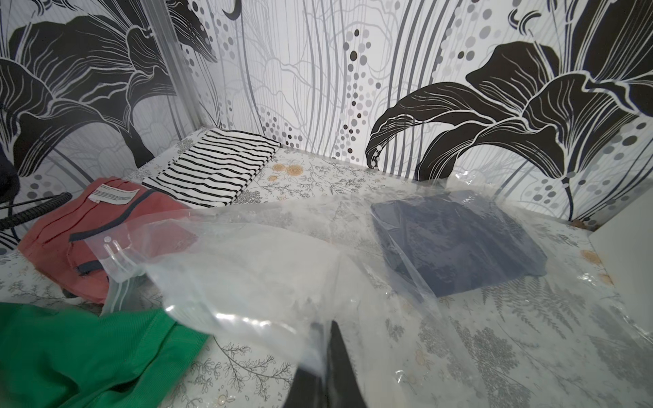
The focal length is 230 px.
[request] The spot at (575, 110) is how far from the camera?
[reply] It's roughly 372mm from the lens.
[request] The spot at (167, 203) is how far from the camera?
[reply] It's roughly 423mm from the lens.
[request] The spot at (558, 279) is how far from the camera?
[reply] It's roughly 364mm from the lens.
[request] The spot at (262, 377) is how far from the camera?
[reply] It's roughly 271mm from the lens.
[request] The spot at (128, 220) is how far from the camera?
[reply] It's roughly 392mm from the lens.
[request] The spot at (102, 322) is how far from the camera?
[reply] It's roughly 264mm from the lens.
